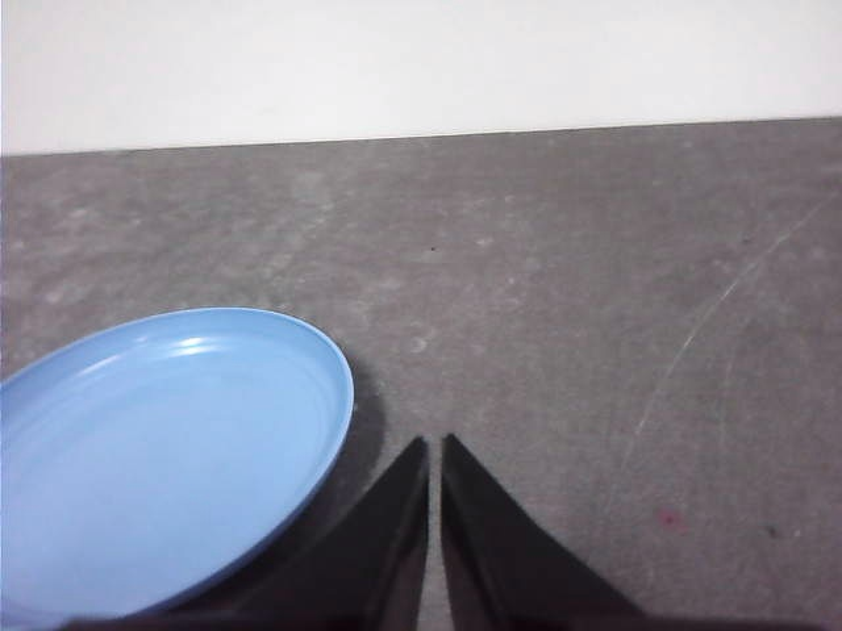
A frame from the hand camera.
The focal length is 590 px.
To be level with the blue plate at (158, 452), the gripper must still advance 5.7 inches.
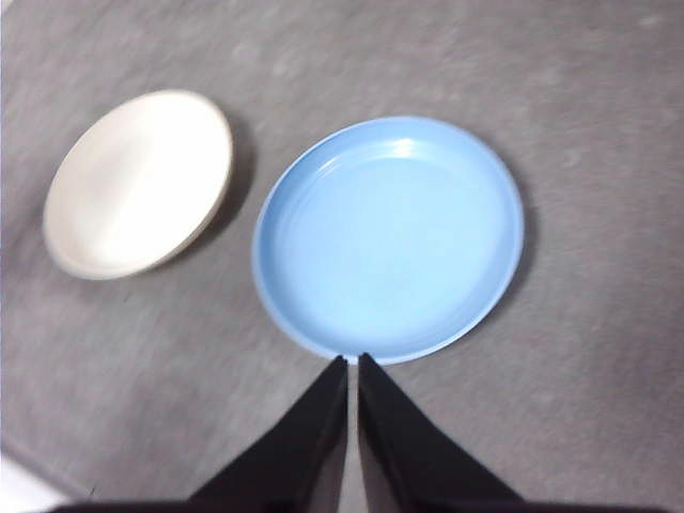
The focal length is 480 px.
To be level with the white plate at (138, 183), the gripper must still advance 14.4 inches.
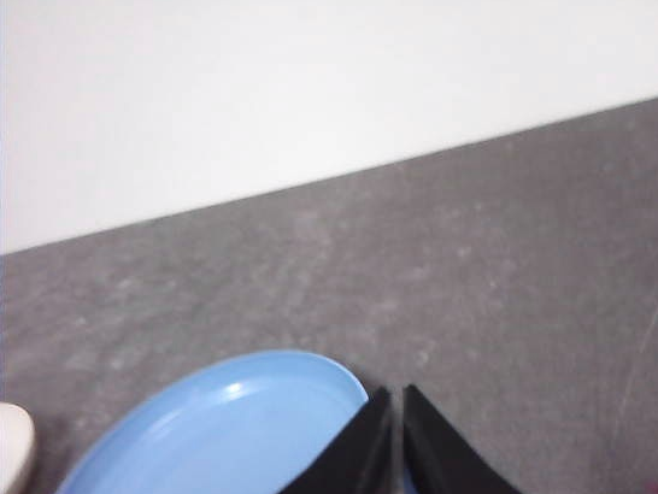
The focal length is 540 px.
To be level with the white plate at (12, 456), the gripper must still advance 8.5 inches.
